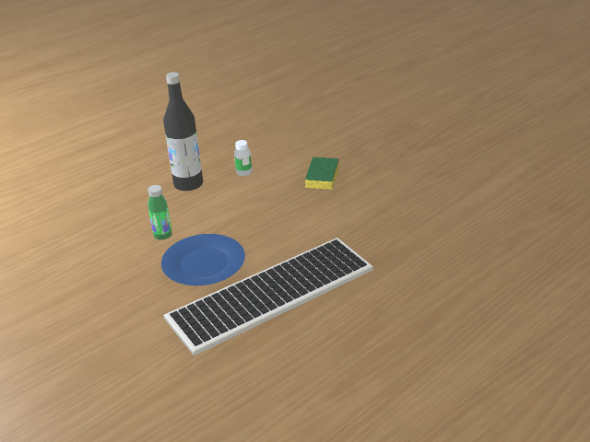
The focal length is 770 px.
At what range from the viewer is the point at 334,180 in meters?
1.941

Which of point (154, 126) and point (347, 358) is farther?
point (154, 126)

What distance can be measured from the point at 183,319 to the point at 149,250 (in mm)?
271

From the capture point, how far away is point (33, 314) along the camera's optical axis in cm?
159.5

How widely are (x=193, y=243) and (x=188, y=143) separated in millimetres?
274

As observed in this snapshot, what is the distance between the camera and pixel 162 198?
1740 millimetres

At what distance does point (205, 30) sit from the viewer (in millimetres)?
2835

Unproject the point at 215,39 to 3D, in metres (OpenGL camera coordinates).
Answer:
(-0.286, 0.653, -2.765)

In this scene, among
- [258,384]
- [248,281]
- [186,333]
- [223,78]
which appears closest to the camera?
[258,384]

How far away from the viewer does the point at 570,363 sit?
1.418 m

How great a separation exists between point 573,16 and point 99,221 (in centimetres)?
190.0

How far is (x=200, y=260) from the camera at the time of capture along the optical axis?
1712mm

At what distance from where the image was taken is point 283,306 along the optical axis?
5.118ft

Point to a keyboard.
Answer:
(265,295)

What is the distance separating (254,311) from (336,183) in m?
0.523

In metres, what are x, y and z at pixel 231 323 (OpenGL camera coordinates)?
(-0.124, -0.203, -1.520)

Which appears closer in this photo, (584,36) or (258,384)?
(258,384)

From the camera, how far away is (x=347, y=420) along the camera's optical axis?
4.373 ft
